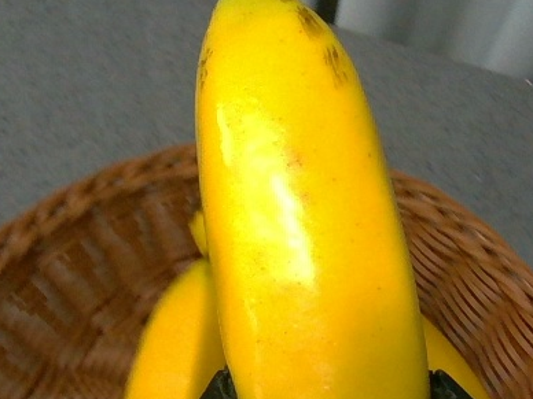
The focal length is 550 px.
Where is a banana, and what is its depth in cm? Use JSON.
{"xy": [319, 317], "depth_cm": 8.2}
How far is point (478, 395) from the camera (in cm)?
20.8
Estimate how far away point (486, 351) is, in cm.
23.1
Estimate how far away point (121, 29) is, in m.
0.41
